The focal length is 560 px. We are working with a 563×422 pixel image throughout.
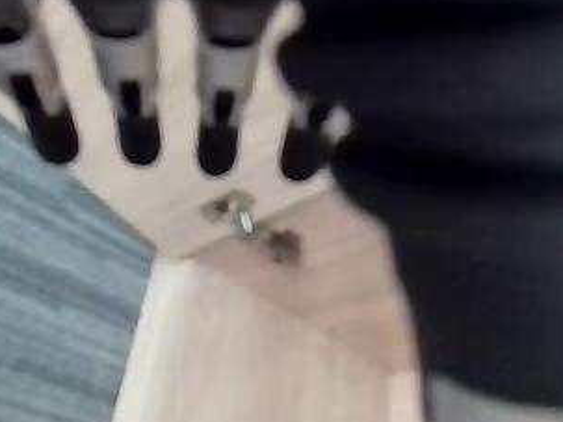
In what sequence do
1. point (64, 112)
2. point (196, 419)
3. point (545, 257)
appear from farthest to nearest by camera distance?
1. point (196, 419)
2. point (64, 112)
3. point (545, 257)

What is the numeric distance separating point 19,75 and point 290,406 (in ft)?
1.74

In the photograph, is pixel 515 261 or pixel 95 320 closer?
pixel 515 261

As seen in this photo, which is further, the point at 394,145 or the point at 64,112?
the point at 64,112

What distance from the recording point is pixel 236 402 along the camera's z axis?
536 millimetres

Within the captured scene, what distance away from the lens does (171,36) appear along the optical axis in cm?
37.1

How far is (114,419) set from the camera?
507mm

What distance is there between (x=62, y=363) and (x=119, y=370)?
62 millimetres

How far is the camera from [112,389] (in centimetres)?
51.9

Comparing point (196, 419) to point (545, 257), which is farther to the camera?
point (196, 419)

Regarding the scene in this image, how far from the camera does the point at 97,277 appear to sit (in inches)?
21.61

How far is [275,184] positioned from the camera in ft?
1.47

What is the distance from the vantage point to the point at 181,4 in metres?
0.35

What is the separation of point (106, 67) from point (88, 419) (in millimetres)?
448

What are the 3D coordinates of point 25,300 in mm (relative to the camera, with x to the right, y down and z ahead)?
(-235, 80, 485)

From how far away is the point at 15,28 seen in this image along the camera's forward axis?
0.332ft

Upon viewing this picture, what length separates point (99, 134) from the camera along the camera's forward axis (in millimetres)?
455

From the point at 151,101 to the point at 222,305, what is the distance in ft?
1.44

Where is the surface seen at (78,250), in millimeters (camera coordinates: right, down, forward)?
(-204, 38, 542)

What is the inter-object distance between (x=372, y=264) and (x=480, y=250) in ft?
1.57

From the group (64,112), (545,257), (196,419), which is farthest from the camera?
(196,419)

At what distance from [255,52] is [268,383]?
505 millimetres

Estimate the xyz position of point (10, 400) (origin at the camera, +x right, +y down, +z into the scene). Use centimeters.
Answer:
(-23.3, 16.1, 44.5)
